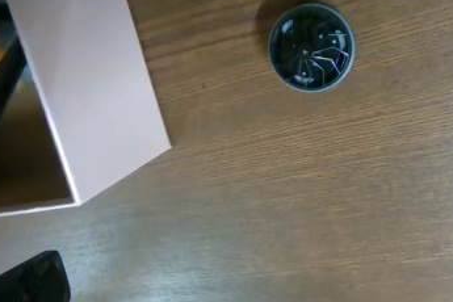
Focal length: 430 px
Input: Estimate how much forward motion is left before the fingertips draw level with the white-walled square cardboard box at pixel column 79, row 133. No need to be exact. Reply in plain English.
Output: The white-walled square cardboard box at pixel column 79, row 133 lies ahead of the gripper tips, along the gripper axis, by 15 centimetres.
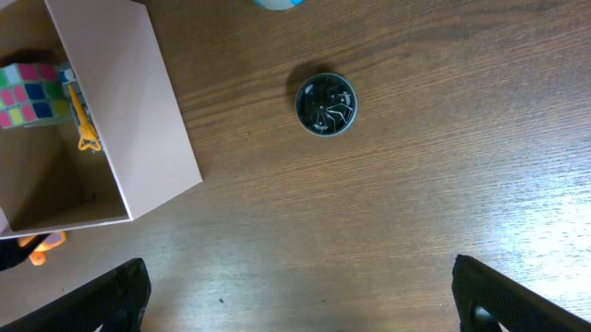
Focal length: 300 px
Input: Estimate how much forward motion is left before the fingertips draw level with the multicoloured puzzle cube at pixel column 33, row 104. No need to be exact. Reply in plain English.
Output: The multicoloured puzzle cube at pixel column 33, row 104 lies ahead of the gripper tips, along the gripper axis, by 23 centimetres.
